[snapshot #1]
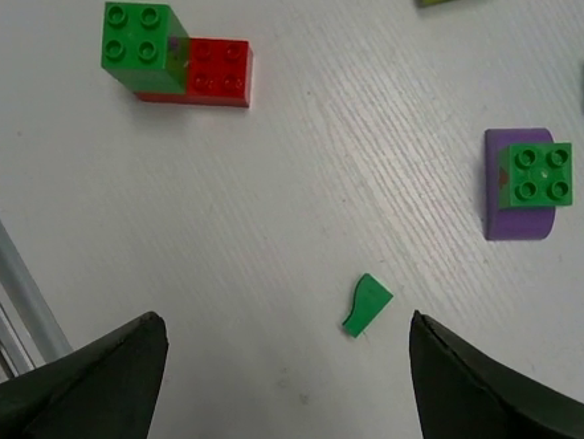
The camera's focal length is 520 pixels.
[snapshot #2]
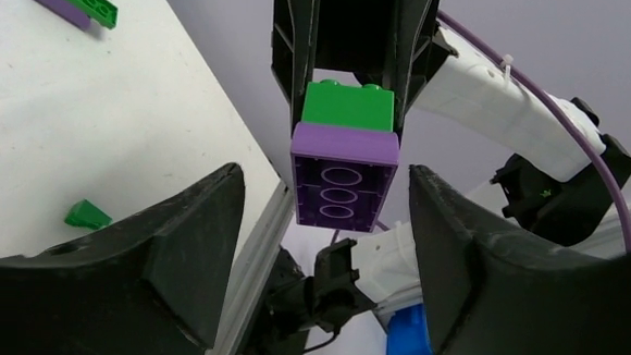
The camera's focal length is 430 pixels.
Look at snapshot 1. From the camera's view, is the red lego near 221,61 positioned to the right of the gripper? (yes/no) No
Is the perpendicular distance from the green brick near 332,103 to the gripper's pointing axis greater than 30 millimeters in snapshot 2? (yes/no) No
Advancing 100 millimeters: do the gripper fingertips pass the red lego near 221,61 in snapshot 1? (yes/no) No
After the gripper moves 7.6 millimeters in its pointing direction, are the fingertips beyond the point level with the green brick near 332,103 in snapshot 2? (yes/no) No
